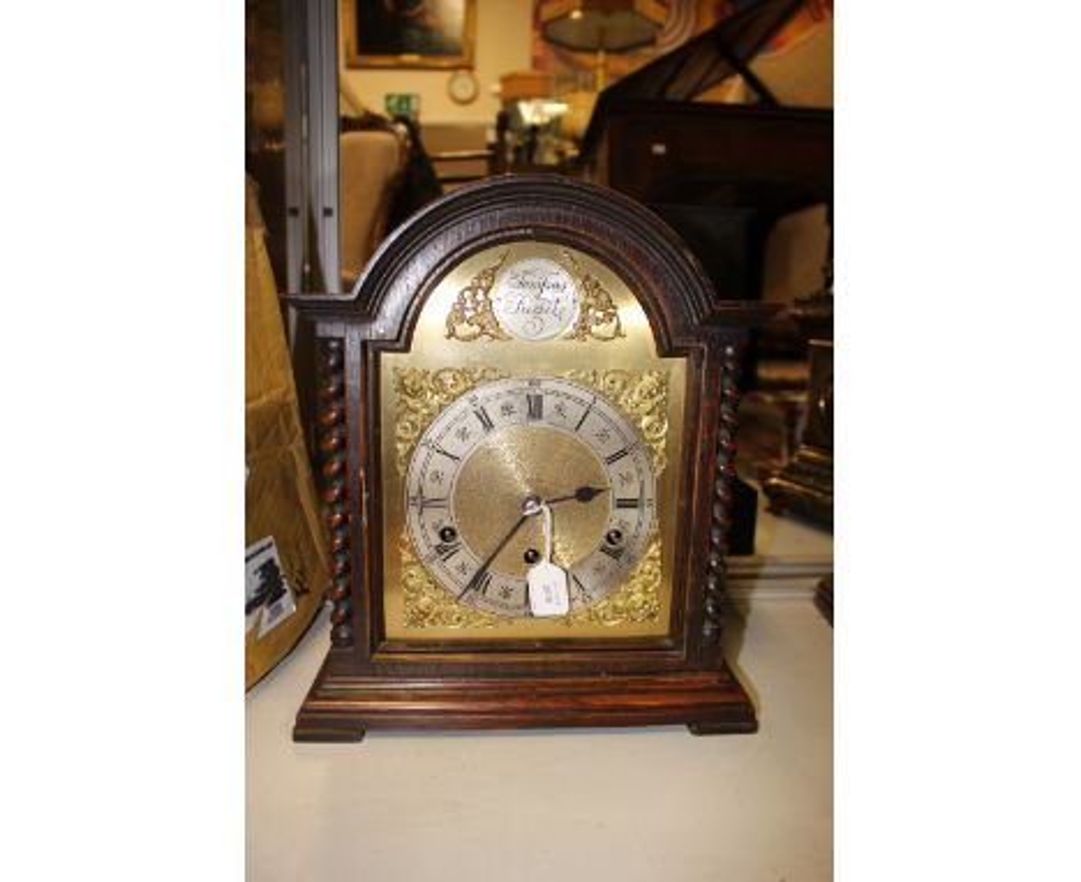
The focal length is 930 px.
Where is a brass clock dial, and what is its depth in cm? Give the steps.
Location: (520, 476)
Edges: (407, 516), (652, 469)
Size in the image = sqrt((652 - 407)^2 + (516 - 469)^2) = 249 px
Actual size: about 16.7 cm
Depth = focal length * actual size / size in the image = 930 * 16.7 / 249 = 62.4 cm
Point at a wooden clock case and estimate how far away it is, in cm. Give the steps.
Location: (354, 486)
Edges: (516, 726), (539, 176)
Size in the image = sqrt((539 - 516)^2 + (726 - 176)^2) = 550 px
Actual size: about 36.3 cm
Depth = focal length * actual size / size in the image = 930 * 36.3 / 550 = 61.4 cm
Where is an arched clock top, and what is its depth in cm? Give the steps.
Location: (537, 222)
Edges: (296, 301), (758, 305)
Size in the image = sqrt((758 - 296)^2 + (305 - 301)^2) = 462 px
Actual size: about 29.4 cm
Depth = focal length * actual size / size in the image = 930 * 29.4 / 462 = 59.2 cm
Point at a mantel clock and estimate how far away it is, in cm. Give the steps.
Location: (527, 472)
Edges: (513, 726), (541, 176)
Size in the image = sqrt((541 - 513)^2 + (726 - 176)^2) = 551 px
Actual size: about 36.7 cm
Depth = focal length * actual size / size in the image = 930 * 36.7 / 551 = 61.9 cm
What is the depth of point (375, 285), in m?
0.586
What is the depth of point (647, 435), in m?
0.627
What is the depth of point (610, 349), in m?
0.619
